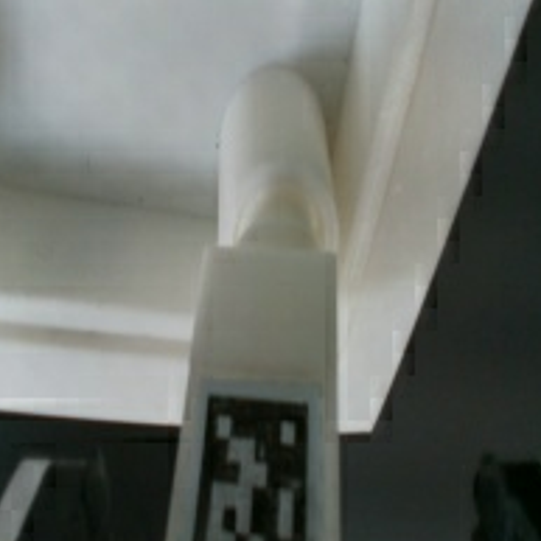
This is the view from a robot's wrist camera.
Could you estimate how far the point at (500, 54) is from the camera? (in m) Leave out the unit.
0.101
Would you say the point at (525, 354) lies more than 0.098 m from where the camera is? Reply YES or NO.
YES
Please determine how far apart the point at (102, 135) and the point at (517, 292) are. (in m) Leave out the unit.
0.158
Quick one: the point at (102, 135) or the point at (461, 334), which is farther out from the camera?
point at (461, 334)
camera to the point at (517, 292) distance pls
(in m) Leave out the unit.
0.178
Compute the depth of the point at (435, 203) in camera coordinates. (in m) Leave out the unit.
0.118
